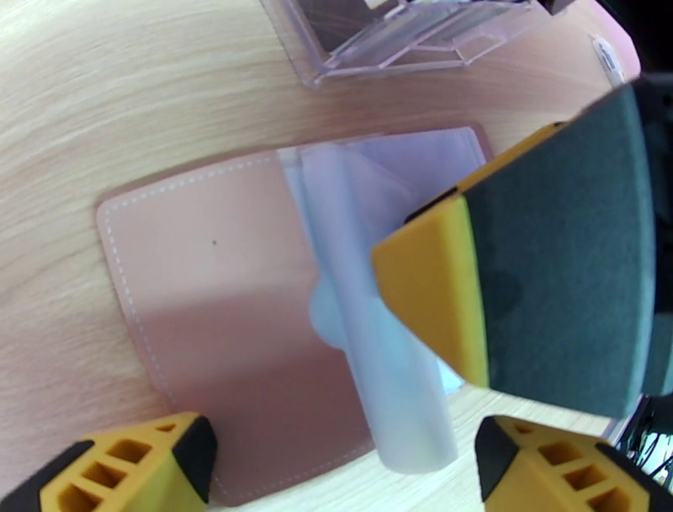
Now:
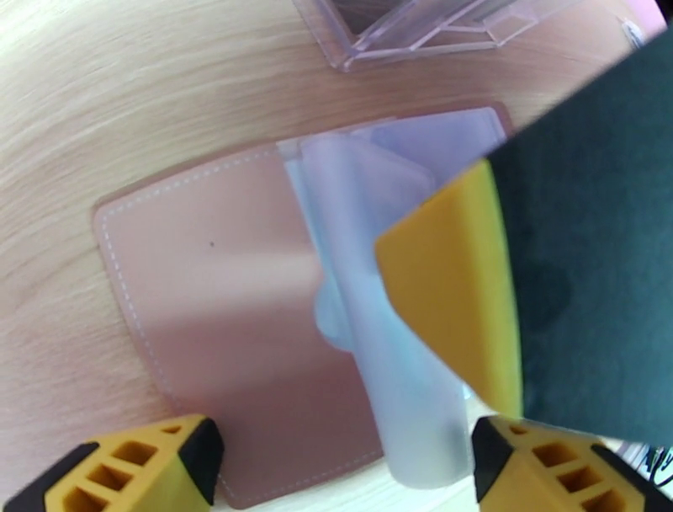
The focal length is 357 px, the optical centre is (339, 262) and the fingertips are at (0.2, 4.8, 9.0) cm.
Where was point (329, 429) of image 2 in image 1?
[318, 425]
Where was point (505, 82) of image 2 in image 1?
[475, 101]
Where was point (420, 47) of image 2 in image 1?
[389, 65]
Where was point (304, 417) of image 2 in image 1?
[293, 413]
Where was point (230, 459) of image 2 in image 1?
[224, 456]
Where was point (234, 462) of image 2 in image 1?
[227, 459]
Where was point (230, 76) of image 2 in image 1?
[205, 88]
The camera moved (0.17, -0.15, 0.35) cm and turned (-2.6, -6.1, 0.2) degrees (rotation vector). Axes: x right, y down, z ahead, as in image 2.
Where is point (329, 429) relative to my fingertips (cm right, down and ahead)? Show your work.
In image 1: (318, 425)
Lens distortion: too large to triangulate
Depth ≈ 10.6 cm
Right of the camera ≈ -0.3 cm
Down from the camera ≈ 5.4 cm
From the fingertips = (right, down, depth) − fingertips = (-0.3, 5.4, 10.6) − (0.2, 4.8, 9.0) = (-0.5, 0.6, 1.6) cm
Between the fingers? maybe
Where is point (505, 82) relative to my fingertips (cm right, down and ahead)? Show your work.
In image 1: (475, 101)
Lens distortion: too large to triangulate
Depth ≈ 13.6 cm
Right of the camera ≈ 7.8 cm
Down from the camera ≈ -8.4 cm
From the fingertips = (right, down, depth) − fingertips = (7.8, -8.4, 13.6) − (0.2, 4.8, 9.0) = (7.6, -13.2, 4.6) cm
Between the fingers? no
